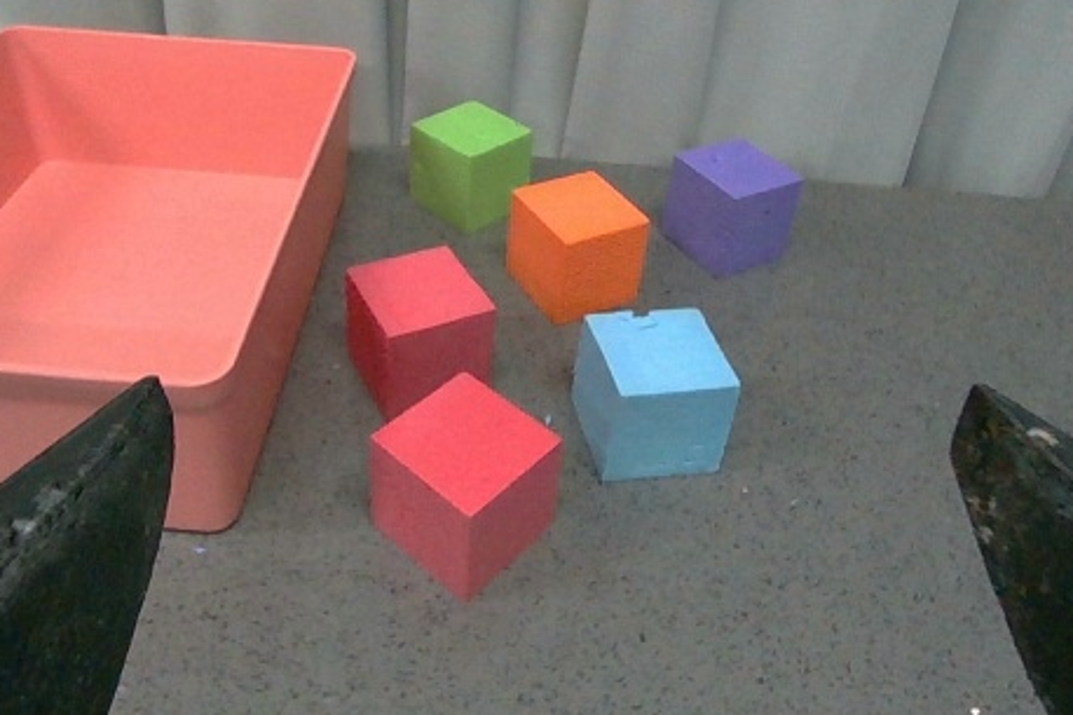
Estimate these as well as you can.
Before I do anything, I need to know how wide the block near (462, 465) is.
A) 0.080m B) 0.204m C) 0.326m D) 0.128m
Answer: A) 0.080m
